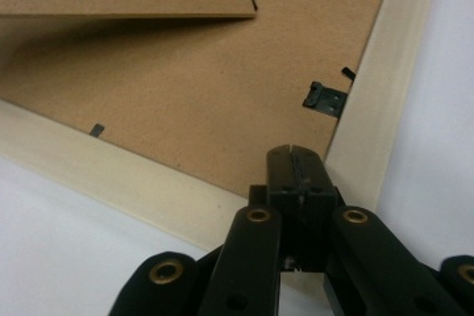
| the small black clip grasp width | 0.02 metres |
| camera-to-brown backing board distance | 0.15 metres |
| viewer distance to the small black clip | 0.14 metres |
